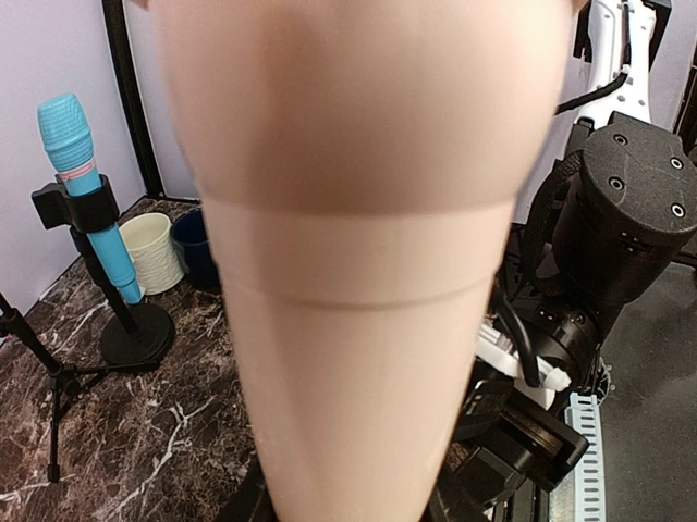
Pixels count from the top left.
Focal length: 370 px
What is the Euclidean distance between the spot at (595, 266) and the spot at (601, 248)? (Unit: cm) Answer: Roughly 1.1 centimetres
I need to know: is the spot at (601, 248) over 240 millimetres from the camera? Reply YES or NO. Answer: NO
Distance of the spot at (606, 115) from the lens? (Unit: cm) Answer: Roughly 20.2 centimetres
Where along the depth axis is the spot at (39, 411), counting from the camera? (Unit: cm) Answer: Roughly 34.4 centimetres
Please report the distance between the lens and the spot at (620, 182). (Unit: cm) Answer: Roughly 10.9 centimetres
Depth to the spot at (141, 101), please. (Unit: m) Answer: Roughly 0.665 metres
